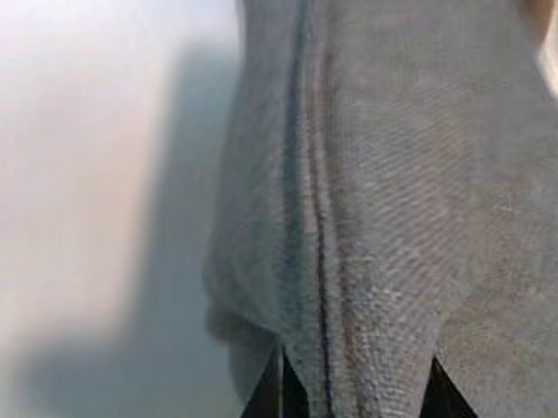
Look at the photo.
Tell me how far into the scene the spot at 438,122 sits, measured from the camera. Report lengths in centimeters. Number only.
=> 12.3
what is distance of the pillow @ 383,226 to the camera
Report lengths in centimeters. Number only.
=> 8.8
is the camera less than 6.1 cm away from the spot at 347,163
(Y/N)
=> N.
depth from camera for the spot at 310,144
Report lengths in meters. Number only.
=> 0.107
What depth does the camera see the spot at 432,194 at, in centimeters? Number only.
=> 10.4
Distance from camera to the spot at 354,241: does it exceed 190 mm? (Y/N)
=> N.
